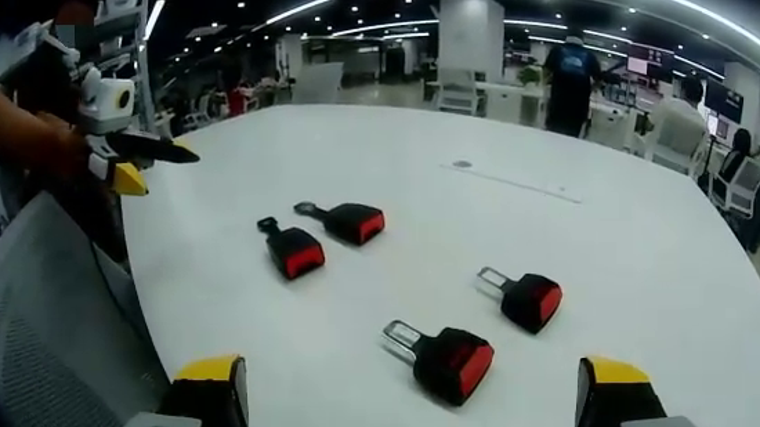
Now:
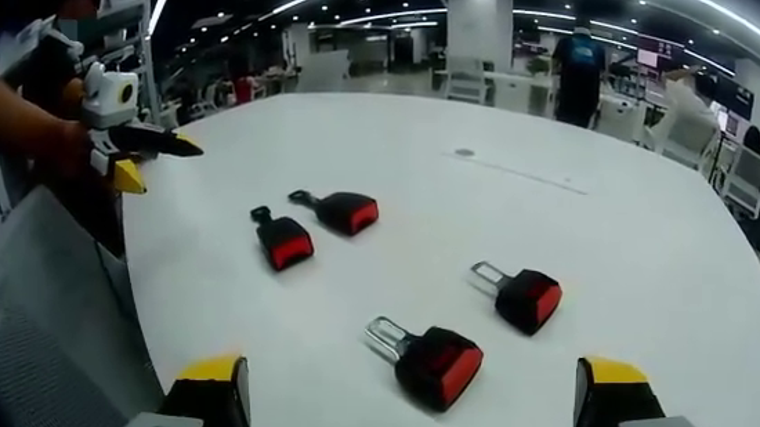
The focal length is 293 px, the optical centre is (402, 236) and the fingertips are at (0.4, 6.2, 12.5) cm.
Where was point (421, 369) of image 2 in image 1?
[440, 366]
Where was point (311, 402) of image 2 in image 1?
[331, 403]
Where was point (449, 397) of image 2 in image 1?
[465, 391]
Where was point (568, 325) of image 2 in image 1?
[569, 325]
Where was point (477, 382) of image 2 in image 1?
[488, 378]
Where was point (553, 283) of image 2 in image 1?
[554, 285]
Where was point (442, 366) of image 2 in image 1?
[459, 363]
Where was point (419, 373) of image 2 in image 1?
[439, 369]
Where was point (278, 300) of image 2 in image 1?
[291, 308]
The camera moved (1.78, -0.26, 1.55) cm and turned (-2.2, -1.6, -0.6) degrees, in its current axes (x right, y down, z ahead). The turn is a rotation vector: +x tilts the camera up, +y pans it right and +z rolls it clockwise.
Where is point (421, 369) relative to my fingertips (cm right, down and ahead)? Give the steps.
Match in image 1: (440, 366)
Lens distortion: too large to triangulate
Estimated depth ≈ 18.3 cm
Right of the camera ≈ 1.3 cm
Down from the camera ≈ 9.0 cm
Offset = (right, down, depth) - fingertips = (1.3, 9.0, 18.3) - (0.4, 6.2, 12.5) = (0.9, 2.8, 5.8) cm
Between the fingers? no
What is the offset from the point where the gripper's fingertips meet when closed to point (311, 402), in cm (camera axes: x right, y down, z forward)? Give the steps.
Match in image 1: (331, 403)
Lens distortion: too large to triangulate
Estimated depth ≈ 18.4 cm
Right of the camera ≈ -6.7 cm
Down from the camera ≈ 12.3 cm
Offset = (right, down, depth) - fingertips = (-6.7, 12.3, 18.4) - (0.4, 6.2, 12.5) = (-7.1, 6.1, 5.9) cm
Between the fingers? no
